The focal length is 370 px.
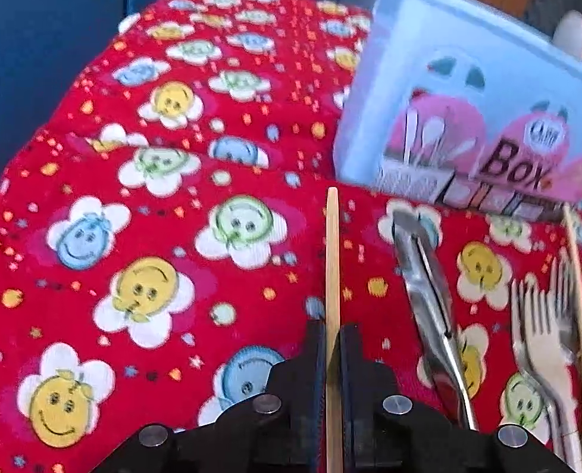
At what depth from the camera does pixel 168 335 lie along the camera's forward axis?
130 millimetres

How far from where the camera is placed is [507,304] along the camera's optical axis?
162 mm

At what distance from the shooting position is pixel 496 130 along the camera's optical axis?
16.3 cm

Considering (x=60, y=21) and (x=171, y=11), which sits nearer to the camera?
(x=171, y=11)

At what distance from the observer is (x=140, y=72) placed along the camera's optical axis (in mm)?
225

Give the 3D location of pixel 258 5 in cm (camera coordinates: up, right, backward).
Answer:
(25.5, -4.3, -35.0)

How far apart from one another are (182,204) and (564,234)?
0.25 metres

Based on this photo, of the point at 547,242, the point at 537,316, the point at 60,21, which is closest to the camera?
the point at 537,316

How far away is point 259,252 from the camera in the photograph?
15.9 cm

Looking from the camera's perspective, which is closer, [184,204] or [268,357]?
[268,357]

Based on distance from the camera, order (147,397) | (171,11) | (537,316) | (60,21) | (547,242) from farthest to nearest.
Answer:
(60,21) > (171,11) > (547,242) > (537,316) > (147,397)

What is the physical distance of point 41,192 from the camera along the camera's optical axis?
0.507 ft

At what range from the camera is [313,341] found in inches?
4.28

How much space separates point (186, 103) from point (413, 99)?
14.1cm

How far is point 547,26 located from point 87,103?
1.56m

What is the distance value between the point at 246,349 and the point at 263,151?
0.419ft

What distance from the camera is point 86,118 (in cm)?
20.1

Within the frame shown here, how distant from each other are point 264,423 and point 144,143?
0.578 feet

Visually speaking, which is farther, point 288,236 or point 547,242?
point 547,242

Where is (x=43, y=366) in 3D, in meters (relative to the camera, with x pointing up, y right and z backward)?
(-0.048, -0.096, -0.111)

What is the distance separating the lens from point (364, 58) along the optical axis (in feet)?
0.61

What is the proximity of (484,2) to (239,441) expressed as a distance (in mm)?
1603

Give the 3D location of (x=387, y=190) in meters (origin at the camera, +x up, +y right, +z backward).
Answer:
(0.026, 0.054, -0.201)
